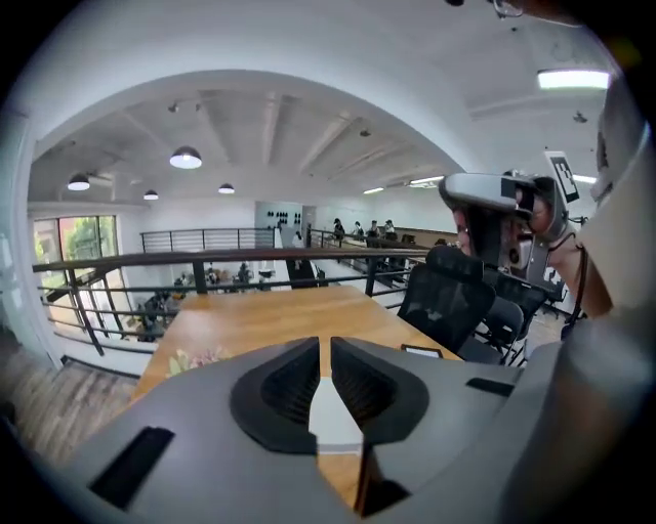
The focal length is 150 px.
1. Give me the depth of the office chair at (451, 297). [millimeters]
686 millimeters.
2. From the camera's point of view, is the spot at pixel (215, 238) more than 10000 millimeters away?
No.
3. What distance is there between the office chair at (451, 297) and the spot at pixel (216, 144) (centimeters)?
575 centimeters.
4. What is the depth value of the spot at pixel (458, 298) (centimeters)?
65 centimeters.
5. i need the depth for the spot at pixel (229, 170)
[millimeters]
4607 millimeters.
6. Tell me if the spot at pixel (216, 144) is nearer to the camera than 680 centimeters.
Yes.
